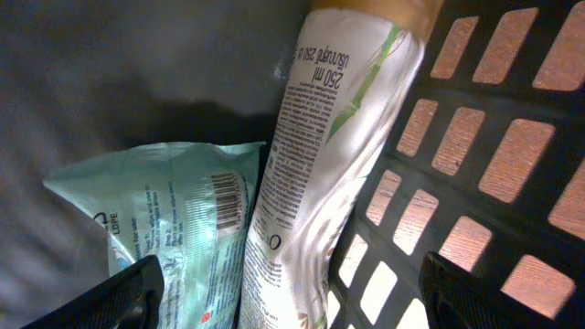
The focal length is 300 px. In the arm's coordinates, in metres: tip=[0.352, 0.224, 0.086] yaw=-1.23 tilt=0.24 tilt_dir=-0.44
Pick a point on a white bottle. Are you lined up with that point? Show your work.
White bottle: at (358, 55)
Spot straight below the gripper: (280, 229)
Offset right in the picture ~ 0.026 m
Offset up in the picture ~ 0.067 m
Picture right, in the arm's axes = (cos(yaw), sin(yaw)) = (cos(-1.23), sin(-1.23)) = (0.334, -0.942)
Picture up, in the arm's axes = (-sin(yaw), cos(yaw)) = (0.942, 0.334)
Move = offset right * picture right + offset up * picture up = 0.026 * (0.334, -0.942) + 0.067 * (0.942, 0.334) = (0.072, -0.002) m
Goal = tip + move = (0.352, 0.224) + (0.072, -0.002) = (0.424, 0.222) m
Length of the move = sqrt(0.072**2 + (-0.002)**2) = 0.072 m
Lined up (within 0.02 m)? 0.072 >= 0.02, so no
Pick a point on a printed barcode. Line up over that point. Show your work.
Printed barcode: at (226, 183)
Spot straight below the gripper: (280, 229)
Offset right in the picture ~ -0.022 m
Offset up in the picture ~ 0.014 m
Picture right, in the arm's axes = (cos(yaw), sin(yaw)) = (cos(-1.23), sin(-1.23)) = (0.334, -0.942)
Picture up, in the arm's axes = (-sin(yaw), cos(yaw)) = (0.942, 0.334)
Move = offset right * picture right + offset up * picture up = -0.022 * (0.334, -0.942) + 0.014 * (0.942, 0.334) = (0.006, 0.025) m
Goal = tip + move = (0.352, 0.224) + (0.006, 0.025) = (0.358, 0.249) m
Length of the move = sqrt(0.006**2 + 0.025**2) = 0.026 m
Lined up before the move (within 0.02 m)? 0.026 >= 0.02, so no
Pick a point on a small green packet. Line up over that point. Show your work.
Small green packet: at (165, 193)
Spot straight below the gripper: (280, 229)
Offset right in the picture ~ -0.045 m
Offset up in the picture ~ 0.015 m
Picture right, in the arm's axes = (cos(yaw), sin(yaw)) = (cos(-1.23), sin(-1.23)) = (0.334, -0.942)
Picture up, in the arm's axes = (-sin(yaw), cos(yaw)) = (0.942, 0.334)
Move = offset right * picture right + offset up * picture up = -0.045 * (0.334, -0.942) + 0.015 * (0.942, 0.334) = (-0.001, 0.047) m
Goal = tip + move = (0.352, 0.224) + (-0.001, 0.047) = (0.351, 0.271) m
Length of the move = sqrt((-0.001)**2 + 0.047**2) = 0.047 m
Lined up before the move (within 0.02 m)? 0.047 >= 0.02, so no
